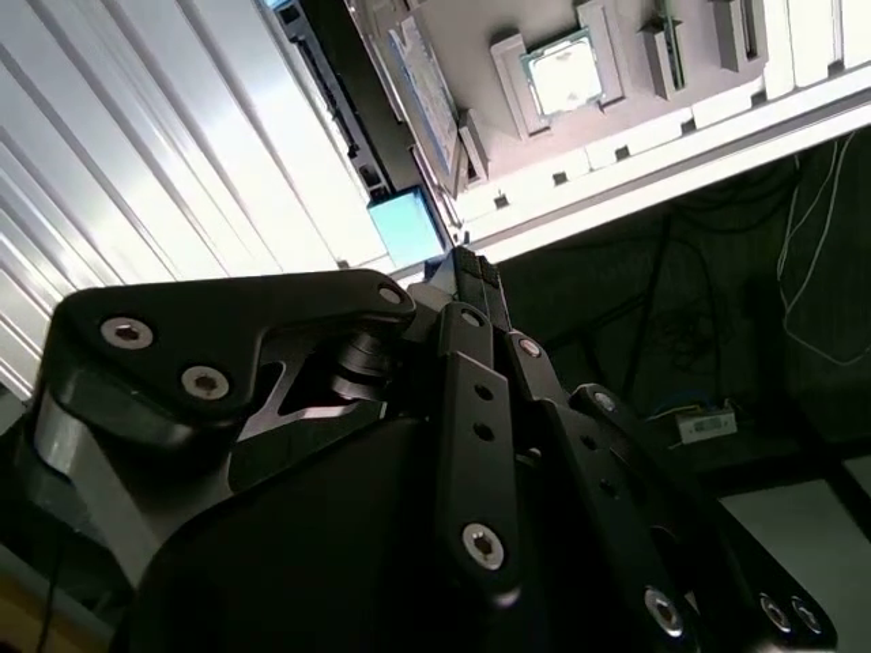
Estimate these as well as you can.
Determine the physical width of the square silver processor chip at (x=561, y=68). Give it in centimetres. approx. 4 centimetres
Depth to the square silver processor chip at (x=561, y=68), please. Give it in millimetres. approx. 290 millimetres
